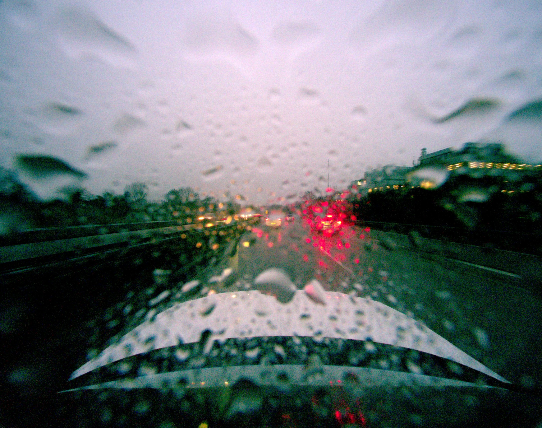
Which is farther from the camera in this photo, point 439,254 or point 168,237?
point 439,254

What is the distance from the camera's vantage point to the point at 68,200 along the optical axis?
180 ft

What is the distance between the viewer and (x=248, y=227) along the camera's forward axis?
2183 centimetres

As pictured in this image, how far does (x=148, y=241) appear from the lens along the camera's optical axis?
19.5 ft

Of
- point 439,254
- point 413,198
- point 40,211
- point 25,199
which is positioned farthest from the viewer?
point 25,199

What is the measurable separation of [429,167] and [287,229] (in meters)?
62.2

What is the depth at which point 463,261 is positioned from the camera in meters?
6.29

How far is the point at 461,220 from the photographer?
1445cm

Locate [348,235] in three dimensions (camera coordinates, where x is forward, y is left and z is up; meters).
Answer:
(13.90, -5.08, -1.53)

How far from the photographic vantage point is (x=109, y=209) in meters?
37.3

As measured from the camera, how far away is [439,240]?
429 inches

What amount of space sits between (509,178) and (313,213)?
1134 centimetres

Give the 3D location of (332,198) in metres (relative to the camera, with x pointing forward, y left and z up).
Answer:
(14.32, -4.08, 0.97)

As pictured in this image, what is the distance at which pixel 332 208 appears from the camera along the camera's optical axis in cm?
1425

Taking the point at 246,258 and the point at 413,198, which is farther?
the point at 413,198

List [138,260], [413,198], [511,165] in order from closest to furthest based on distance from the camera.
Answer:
[138,260], [511,165], [413,198]

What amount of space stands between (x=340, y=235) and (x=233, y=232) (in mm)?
7806

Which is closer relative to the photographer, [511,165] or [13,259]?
[13,259]

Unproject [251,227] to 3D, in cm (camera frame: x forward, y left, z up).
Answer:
(2290, 266, -159)

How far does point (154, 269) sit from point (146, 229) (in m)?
1.05

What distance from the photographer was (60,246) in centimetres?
367

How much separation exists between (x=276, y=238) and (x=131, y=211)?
3720cm

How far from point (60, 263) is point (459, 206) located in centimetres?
2004
